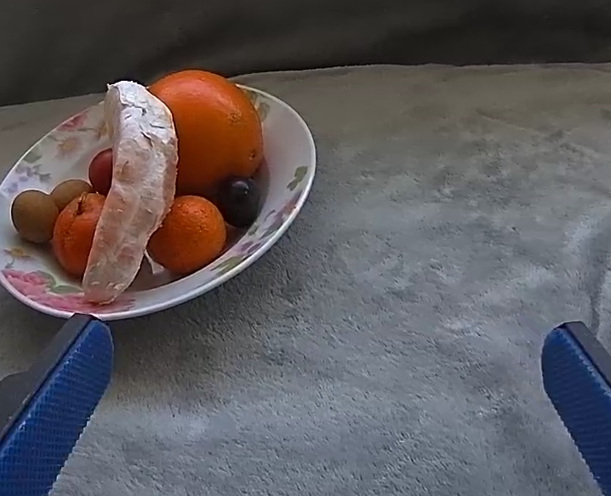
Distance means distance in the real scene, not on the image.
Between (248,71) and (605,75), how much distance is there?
0.897 feet

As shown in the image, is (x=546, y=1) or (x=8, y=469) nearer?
(x=8, y=469)

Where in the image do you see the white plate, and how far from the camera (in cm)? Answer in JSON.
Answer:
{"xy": [272, 198], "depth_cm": 25.1}

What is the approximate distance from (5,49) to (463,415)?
44.0cm

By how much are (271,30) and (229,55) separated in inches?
1.58

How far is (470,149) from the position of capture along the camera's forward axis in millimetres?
287

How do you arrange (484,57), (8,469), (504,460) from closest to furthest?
(8,469) < (504,460) < (484,57)

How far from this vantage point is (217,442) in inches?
7.36

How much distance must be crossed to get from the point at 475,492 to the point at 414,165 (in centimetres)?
18.0

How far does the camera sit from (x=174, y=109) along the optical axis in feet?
0.787

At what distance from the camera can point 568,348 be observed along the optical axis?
0.316 feet

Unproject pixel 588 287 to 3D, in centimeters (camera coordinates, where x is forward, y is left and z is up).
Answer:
(21.1, -12.6, -2.1)

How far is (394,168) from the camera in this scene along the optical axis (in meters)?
0.283

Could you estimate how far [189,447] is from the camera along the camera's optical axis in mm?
186

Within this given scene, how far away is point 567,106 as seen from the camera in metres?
0.303

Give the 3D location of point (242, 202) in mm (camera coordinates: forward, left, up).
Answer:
(244, 30, 21)

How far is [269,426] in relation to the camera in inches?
7.50

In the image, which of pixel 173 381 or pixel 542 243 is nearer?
pixel 173 381
